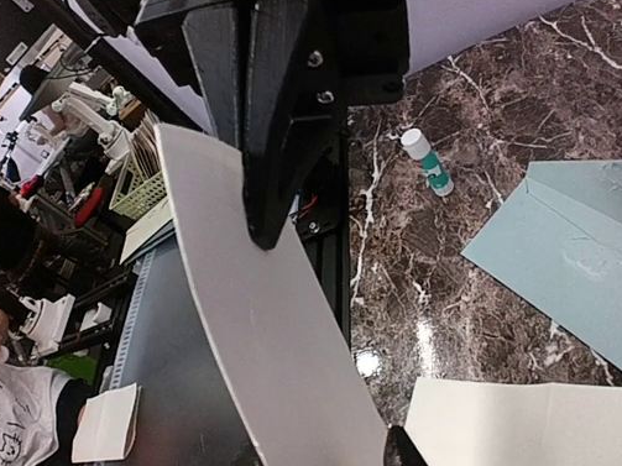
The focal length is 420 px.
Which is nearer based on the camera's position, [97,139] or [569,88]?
[569,88]

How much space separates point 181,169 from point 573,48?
1.844 feet

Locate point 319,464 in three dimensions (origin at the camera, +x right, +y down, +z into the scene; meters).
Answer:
(0.002, 0.058, 0.095)

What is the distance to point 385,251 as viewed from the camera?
46.9cm

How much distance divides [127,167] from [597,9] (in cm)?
106.6

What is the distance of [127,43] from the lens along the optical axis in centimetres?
64.6

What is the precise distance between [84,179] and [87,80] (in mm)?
2949

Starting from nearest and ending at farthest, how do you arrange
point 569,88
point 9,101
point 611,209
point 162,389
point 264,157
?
point 264,157, point 611,209, point 569,88, point 162,389, point 9,101

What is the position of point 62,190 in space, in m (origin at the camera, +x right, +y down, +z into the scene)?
(-2.207, -0.367, 3.317)

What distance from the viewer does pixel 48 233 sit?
2586 mm

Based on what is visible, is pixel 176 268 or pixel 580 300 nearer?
pixel 580 300

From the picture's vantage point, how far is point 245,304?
10.3 cm

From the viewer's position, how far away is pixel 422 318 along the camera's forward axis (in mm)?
394

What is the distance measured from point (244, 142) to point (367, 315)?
0.341 metres

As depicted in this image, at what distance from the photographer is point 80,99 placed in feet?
3.790

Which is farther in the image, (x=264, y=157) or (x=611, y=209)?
(x=611, y=209)

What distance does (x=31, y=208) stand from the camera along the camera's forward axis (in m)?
2.704

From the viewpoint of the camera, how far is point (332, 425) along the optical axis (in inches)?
4.32

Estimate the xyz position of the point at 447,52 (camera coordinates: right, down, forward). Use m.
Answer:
(0.223, -0.299, 0.633)

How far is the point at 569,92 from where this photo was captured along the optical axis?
41.8cm

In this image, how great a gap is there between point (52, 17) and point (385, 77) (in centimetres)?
71.1

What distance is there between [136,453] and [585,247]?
0.625 meters

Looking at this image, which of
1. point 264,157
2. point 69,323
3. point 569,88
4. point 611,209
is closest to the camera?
point 264,157
